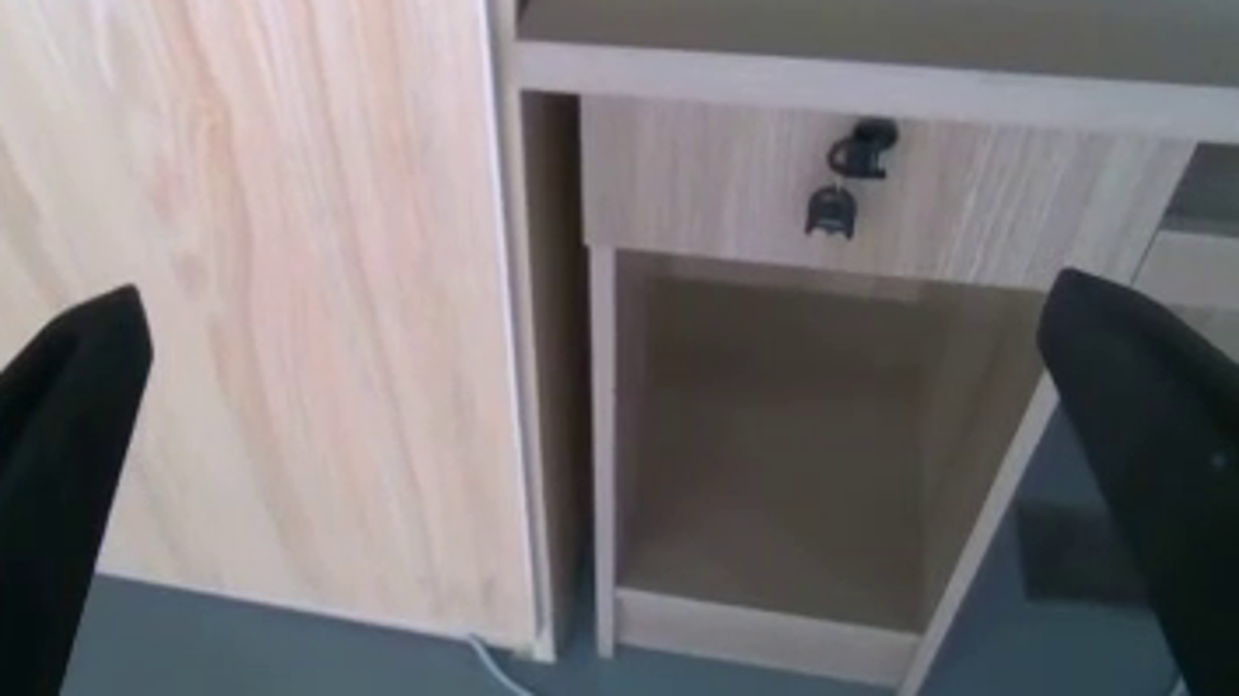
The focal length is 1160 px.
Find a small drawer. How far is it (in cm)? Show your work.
Position in the image: (1009, 204)
Edges: (587, 175), (1156, 219)
Size in the image = sqrt((1156 - 587)**2 + (219 - 175)**2) = 571 px
Actual size ~ 27.5 cm
Distance = focal length * actual size / size in the image = 1160 * 27.5 / 571 = 55.9 cm
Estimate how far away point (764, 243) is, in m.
0.61
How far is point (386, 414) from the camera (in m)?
0.78
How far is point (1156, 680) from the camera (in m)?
1.03
